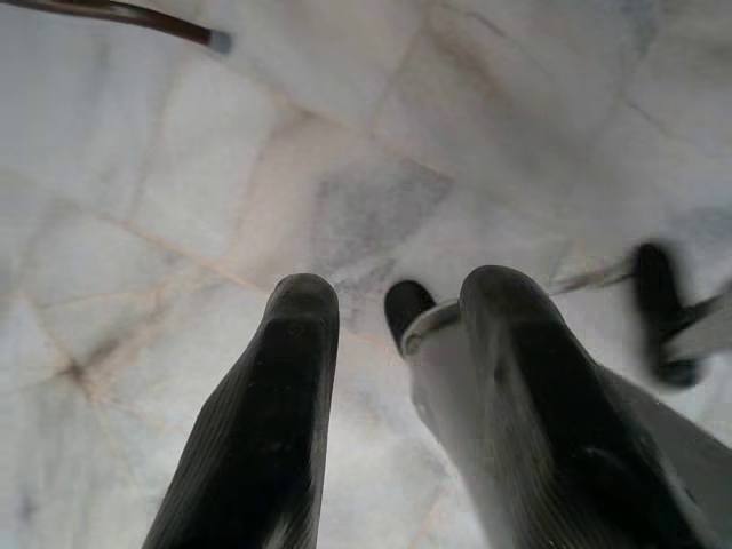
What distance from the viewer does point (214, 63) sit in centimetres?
64.1

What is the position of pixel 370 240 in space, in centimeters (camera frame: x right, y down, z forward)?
(0.0, -4.4, 63.4)

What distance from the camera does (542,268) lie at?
628 mm

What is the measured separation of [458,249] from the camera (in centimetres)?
63.0

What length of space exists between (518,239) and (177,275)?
0.473 m

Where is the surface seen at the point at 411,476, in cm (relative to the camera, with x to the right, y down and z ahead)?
(5.8, 28.3, 64.5)

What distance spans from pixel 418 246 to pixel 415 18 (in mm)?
308

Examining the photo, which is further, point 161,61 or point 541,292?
point 161,61

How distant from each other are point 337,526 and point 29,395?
0.483 m

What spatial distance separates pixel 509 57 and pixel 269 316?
2.127ft

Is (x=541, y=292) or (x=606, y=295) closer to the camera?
(x=541, y=292)

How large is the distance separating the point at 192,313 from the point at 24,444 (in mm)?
318

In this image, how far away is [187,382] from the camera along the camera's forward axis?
654 millimetres

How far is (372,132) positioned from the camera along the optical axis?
0.630 m

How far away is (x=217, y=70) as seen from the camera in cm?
64.1

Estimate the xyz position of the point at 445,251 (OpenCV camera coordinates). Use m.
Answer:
(0.102, -0.030, 0.630)

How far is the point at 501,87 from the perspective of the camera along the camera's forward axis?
622 millimetres

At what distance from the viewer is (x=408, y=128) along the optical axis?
24.71 inches

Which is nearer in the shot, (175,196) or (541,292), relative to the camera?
(541,292)

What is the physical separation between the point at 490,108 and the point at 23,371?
0.757 metres

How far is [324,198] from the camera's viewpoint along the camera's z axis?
0.635m
